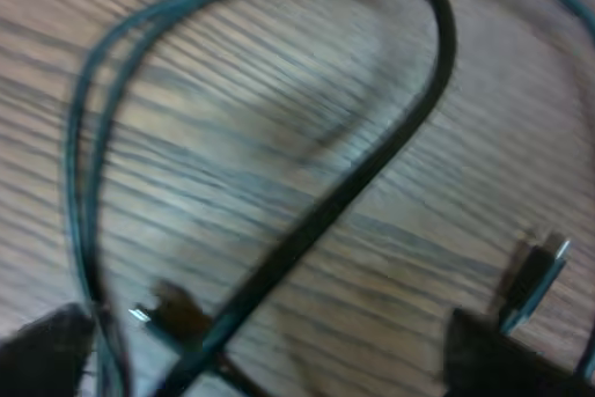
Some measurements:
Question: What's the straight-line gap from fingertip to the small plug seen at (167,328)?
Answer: 7.0cm

